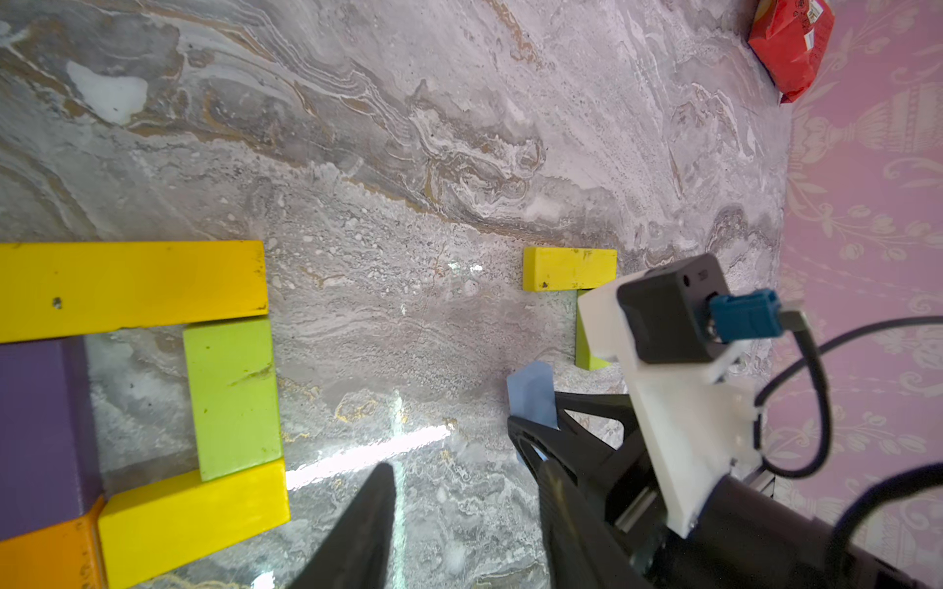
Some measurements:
[request] The yellow block at x=76, y=289 closer than 6 centimeters to the fingertips? Yes or no?
[reply] No.
[request] The lime green block at x=231, y=361 closer than 5 centimeters to the fingertips? Yes or no?
[reply] No.
